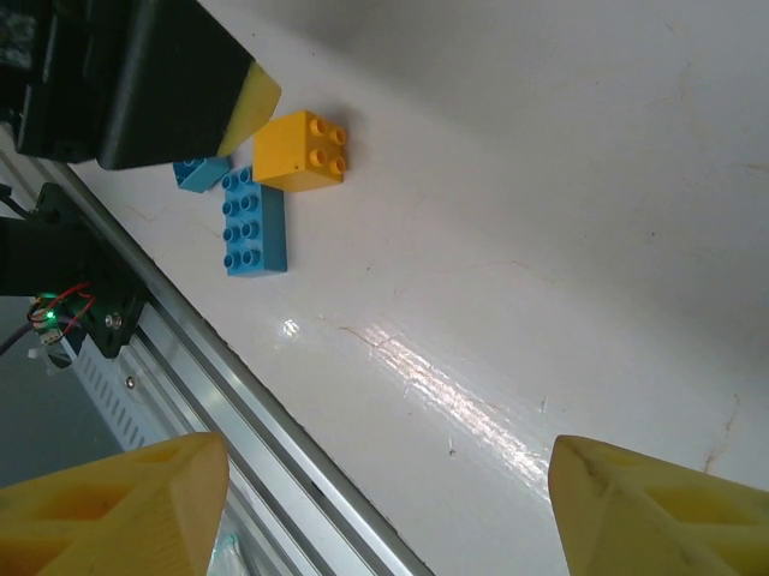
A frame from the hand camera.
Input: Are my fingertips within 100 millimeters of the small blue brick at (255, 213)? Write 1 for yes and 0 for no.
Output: 0
